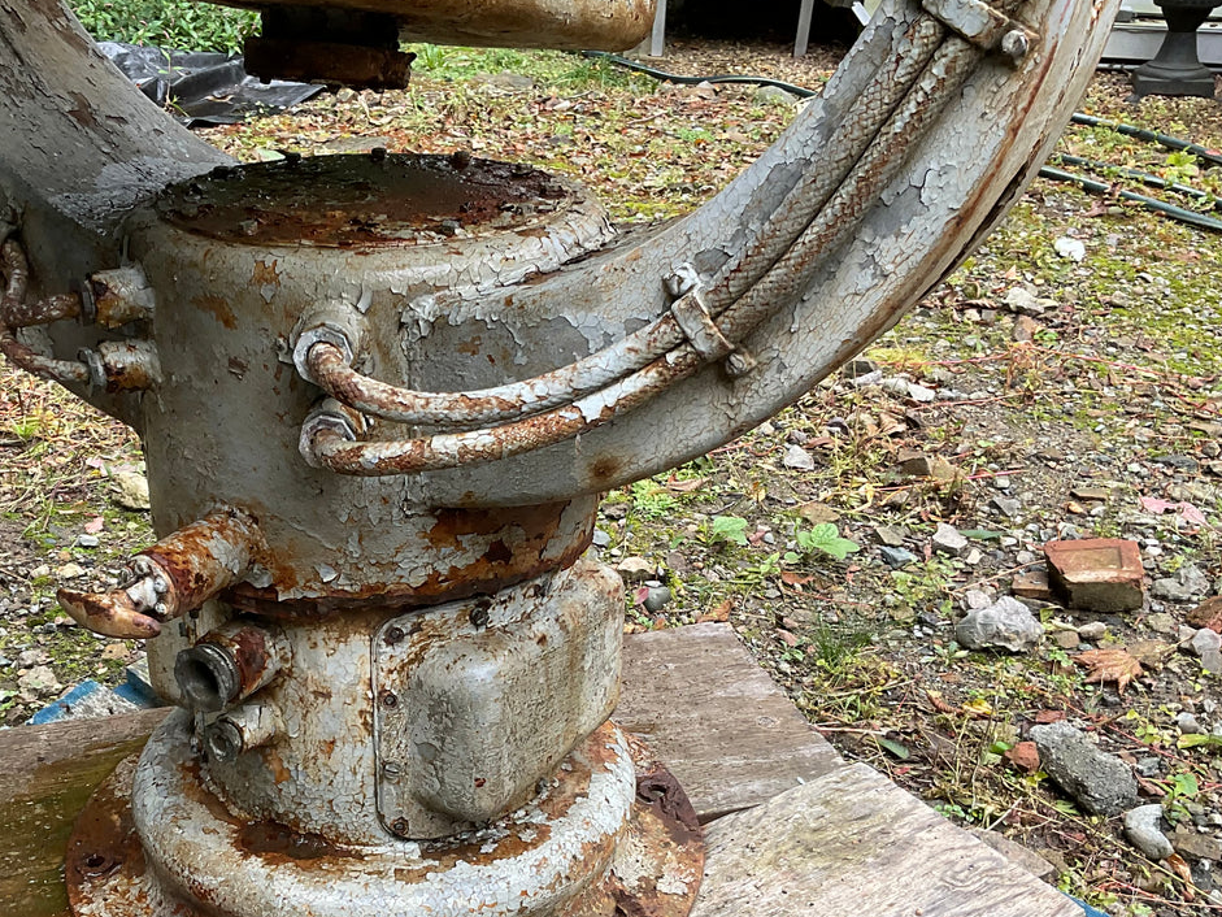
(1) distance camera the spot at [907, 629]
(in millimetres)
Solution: It's roughly 2283mm from the lens.
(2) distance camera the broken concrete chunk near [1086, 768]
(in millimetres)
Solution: It's roughly 1991mm from the lens.
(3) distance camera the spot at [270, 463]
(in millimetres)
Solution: It's roughly 1279mm from the lens.
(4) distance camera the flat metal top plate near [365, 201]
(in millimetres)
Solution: It's roughly 1325mm from the lens.
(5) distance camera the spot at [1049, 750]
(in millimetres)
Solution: It's roughly 2027mm from the lens.
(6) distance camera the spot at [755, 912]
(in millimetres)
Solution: It's roughly 1456mm from the lens.
